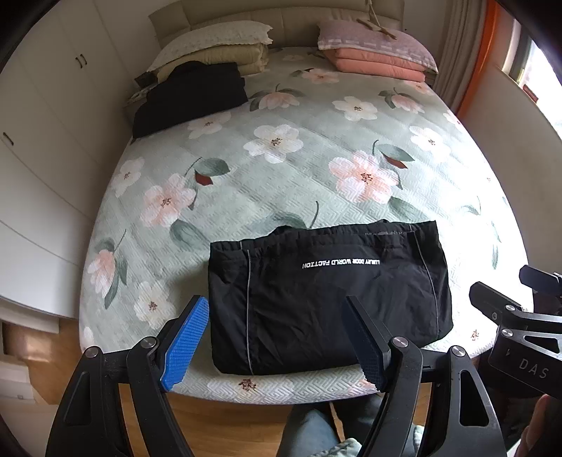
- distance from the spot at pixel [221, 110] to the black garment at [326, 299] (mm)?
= 910
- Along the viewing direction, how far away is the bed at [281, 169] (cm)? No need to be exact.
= 64
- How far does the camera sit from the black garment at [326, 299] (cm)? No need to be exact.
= 38
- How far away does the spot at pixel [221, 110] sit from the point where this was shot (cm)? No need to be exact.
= 84
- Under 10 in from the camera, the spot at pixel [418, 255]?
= No
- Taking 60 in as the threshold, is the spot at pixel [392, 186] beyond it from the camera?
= No
